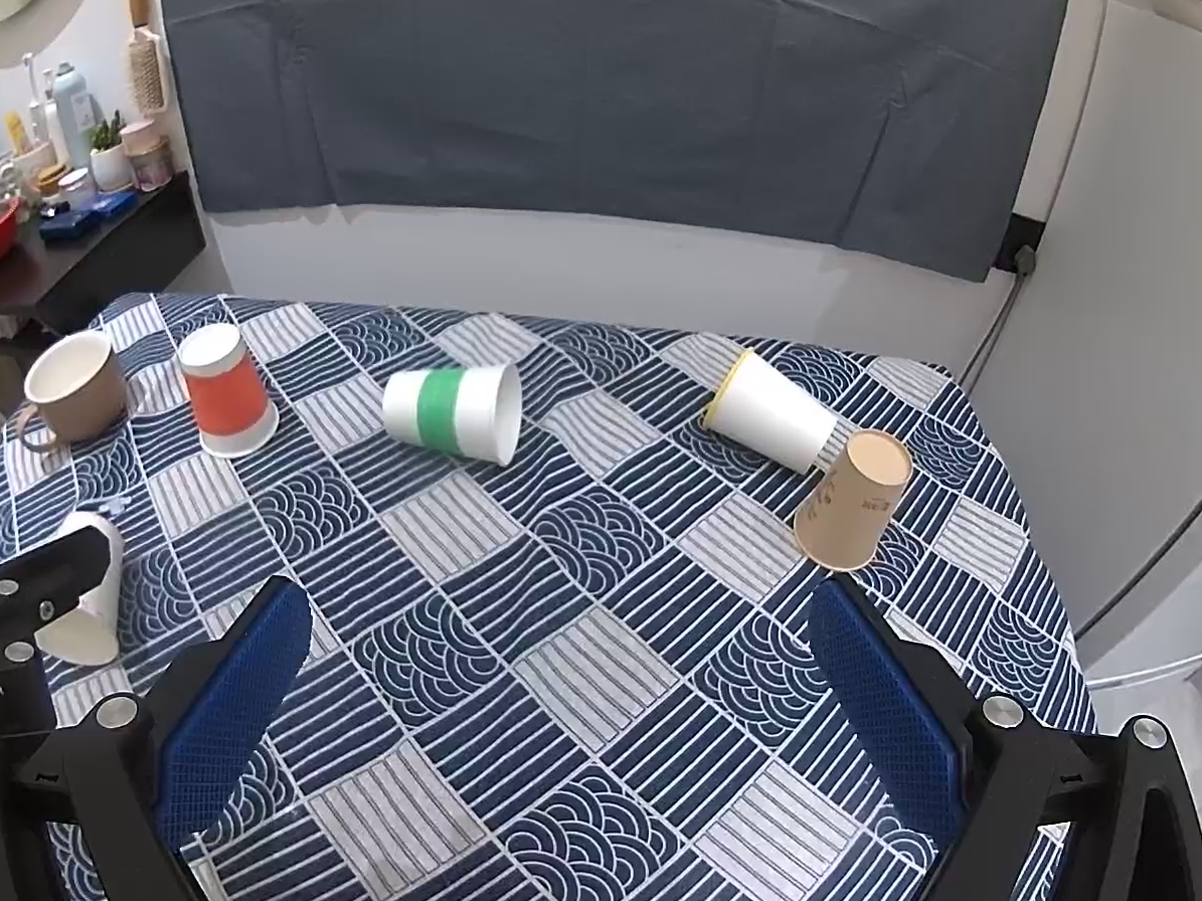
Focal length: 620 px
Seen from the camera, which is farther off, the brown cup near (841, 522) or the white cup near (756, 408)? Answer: the white cup
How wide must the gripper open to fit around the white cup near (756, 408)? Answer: about 5.9 cm
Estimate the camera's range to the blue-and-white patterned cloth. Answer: about 29.6 cm
